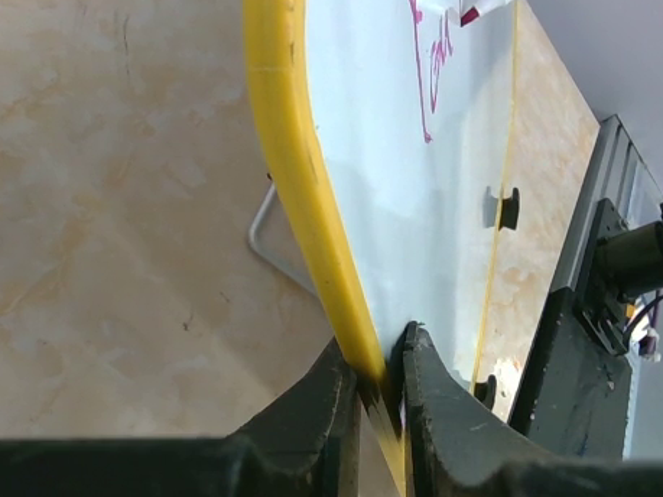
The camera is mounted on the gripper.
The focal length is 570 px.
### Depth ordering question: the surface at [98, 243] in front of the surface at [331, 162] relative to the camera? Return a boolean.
False

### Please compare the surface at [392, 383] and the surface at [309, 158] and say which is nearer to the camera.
Of the surface at [392, 383] and the surface at [309, 158], nearest the camera position is the surface at [309, 158].

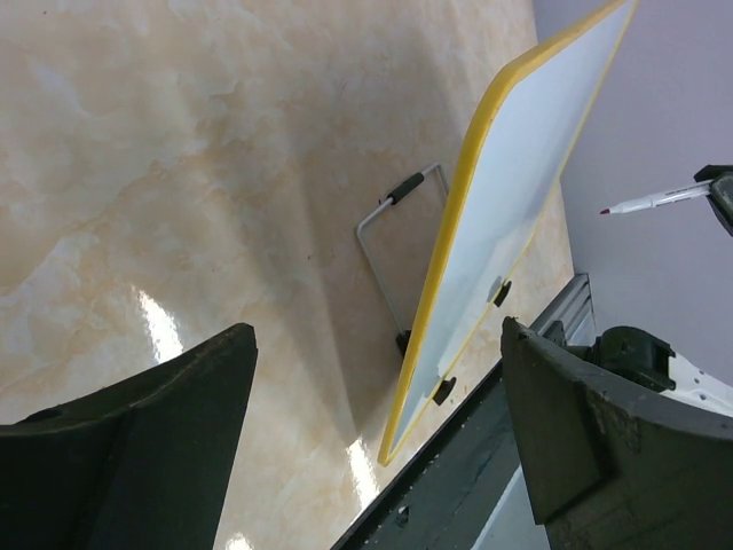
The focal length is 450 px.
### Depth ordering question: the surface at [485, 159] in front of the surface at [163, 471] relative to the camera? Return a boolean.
False

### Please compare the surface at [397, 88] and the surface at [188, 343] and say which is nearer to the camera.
Of the surface at [397, 88] and the surface at [188, 343], nearest the camera position is the surface at [188, 343].

